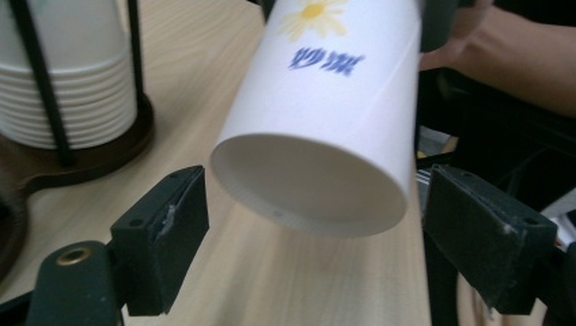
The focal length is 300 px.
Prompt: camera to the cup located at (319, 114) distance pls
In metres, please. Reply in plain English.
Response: Seen from the camera, the cup located at (319, 114) lies at a depth of 0.069 metres.

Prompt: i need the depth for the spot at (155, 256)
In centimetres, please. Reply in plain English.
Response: Seen from the camera, the spot at (155, 256) lies at a depth of 6.4 centimetres.

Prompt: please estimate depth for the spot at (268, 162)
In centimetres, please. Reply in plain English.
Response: The spot at (268, 162) has a depth from the camera of 8.1 centimetres.

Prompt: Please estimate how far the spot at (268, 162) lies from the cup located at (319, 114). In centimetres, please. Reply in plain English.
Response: In the real scene, the spot at (268, 162) and the cup located at (319, 114) are separated by 2.1 centimetres, point to point.

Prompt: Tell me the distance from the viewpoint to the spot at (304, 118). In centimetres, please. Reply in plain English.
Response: In this image, the depth of the spot at (304, 118) is roughly 6.9 centimetres.

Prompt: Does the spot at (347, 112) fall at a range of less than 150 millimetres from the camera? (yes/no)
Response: Yes.

